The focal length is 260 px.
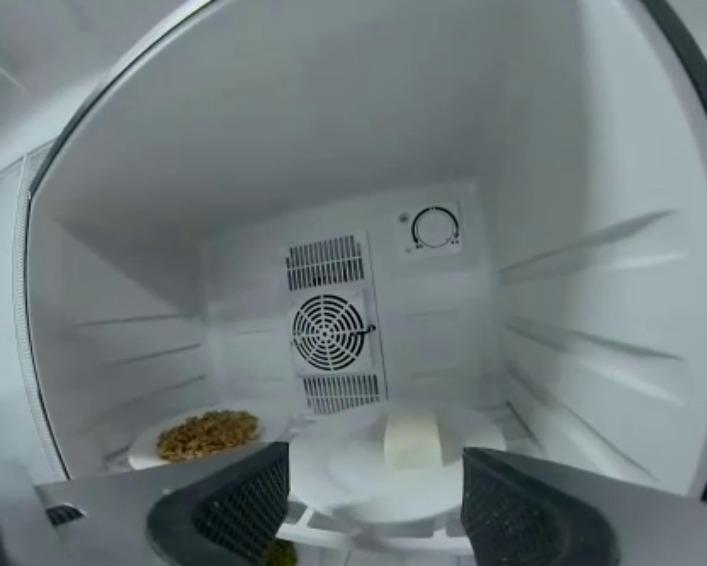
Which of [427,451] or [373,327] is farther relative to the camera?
[373,327]

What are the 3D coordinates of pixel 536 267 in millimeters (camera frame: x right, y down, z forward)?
(110, -12, 135)

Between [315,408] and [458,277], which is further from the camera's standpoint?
[315,408]

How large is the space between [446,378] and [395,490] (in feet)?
0.467

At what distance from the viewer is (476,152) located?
185mm

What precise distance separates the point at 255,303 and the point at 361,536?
261 millimetres

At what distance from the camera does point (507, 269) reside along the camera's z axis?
18.7cm

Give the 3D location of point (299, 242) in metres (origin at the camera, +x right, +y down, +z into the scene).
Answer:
(-0.059, -0.045, 0.284)

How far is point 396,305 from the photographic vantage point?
0.252 metres

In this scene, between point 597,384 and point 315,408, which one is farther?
point 315,408

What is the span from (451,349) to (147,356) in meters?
0.318

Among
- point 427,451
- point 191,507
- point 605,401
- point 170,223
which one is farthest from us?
point 170,223

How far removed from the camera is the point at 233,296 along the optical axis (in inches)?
12.10

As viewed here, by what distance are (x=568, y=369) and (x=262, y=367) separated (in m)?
0.302

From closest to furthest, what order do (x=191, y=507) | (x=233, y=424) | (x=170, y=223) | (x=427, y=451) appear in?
(x=191, y=507)
(x=427, y=451)
(x=233, y=424)
(x=170, y=223)

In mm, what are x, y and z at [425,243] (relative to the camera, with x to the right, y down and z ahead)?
(70, -39, 246)

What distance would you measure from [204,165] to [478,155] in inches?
8.20

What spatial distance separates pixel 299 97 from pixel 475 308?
0.217 metres

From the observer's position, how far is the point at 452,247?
0.239 m

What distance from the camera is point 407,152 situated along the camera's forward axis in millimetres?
191

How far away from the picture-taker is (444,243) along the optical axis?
241 mm

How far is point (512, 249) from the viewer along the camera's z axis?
17.2cm

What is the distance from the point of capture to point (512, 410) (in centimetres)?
17.9
